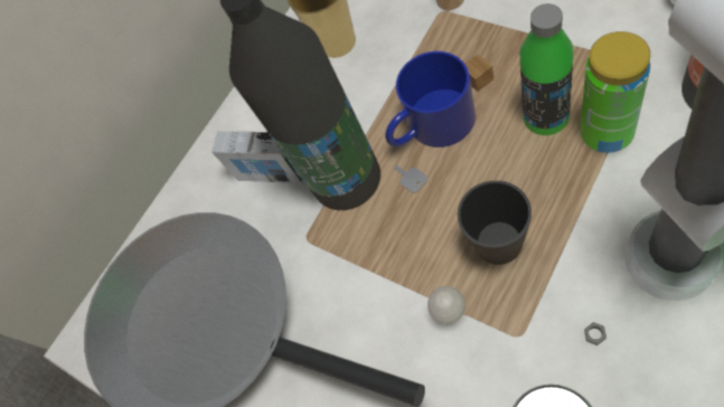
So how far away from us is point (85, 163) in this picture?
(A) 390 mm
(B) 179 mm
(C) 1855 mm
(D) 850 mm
(D)
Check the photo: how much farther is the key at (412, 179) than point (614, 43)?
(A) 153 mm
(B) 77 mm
(A)
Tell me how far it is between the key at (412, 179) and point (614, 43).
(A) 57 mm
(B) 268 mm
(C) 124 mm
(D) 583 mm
(B)
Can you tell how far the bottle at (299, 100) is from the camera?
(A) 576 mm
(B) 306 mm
(A)
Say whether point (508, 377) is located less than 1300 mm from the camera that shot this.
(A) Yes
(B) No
(A)
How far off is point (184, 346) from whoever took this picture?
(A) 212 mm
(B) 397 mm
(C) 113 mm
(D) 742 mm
(D)
